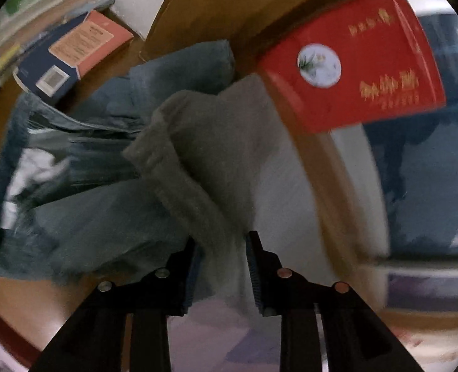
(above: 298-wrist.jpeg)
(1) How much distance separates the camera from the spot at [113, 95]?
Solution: 6.2 inches
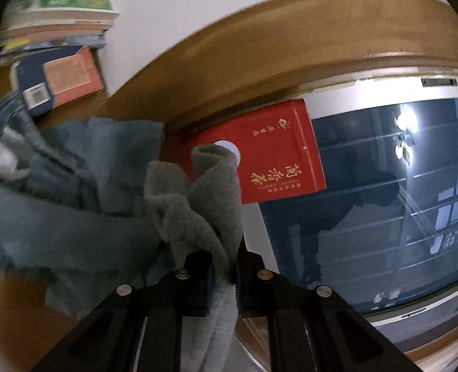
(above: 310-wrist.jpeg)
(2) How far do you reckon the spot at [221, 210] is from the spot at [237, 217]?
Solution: 0.4 inches
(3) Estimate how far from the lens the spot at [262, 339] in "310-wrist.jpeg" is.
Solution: 15.5 inches
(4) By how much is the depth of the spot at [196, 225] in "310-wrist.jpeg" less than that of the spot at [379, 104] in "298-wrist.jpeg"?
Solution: 1.5 inches
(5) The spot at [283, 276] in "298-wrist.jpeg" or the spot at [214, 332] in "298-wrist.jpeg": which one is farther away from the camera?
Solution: the spot at [214, 332] in "298-wrist.jpeg"
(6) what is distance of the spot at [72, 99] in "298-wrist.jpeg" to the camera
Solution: 5.7 inches
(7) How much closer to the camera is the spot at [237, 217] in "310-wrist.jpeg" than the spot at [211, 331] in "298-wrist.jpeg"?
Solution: 4.7 inches
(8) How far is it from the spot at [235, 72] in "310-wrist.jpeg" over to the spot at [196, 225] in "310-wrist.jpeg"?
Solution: 6.0 inches
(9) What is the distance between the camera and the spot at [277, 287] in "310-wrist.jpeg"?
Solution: 2.7 inches
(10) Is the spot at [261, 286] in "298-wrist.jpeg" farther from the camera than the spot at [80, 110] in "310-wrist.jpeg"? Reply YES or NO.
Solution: NO
